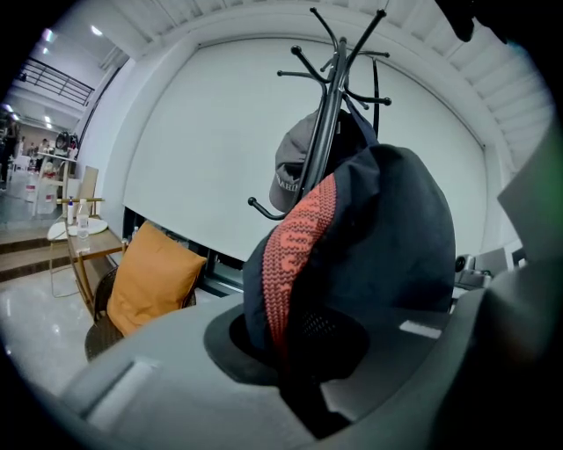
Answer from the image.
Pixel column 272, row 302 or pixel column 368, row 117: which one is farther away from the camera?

pixel column 368, row 117

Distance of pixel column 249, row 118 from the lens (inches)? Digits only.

24.5

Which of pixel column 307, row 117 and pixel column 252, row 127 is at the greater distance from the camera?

pixel column 252, row 127

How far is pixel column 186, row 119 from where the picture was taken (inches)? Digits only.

25.6

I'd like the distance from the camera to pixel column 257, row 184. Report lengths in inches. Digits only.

24.8

